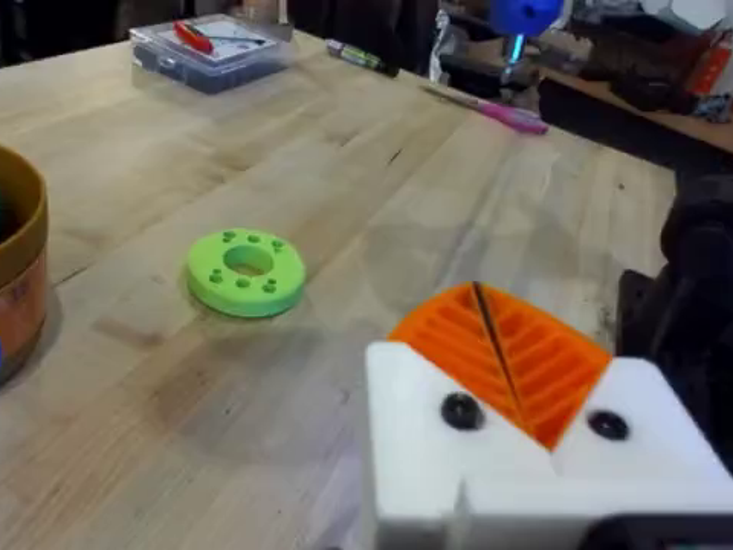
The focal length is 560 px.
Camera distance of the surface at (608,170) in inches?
32.4 inches
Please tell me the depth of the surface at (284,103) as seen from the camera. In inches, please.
28.7 inches
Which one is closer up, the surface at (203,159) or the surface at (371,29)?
The surface at (203,159)
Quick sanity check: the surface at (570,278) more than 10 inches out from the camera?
Yep
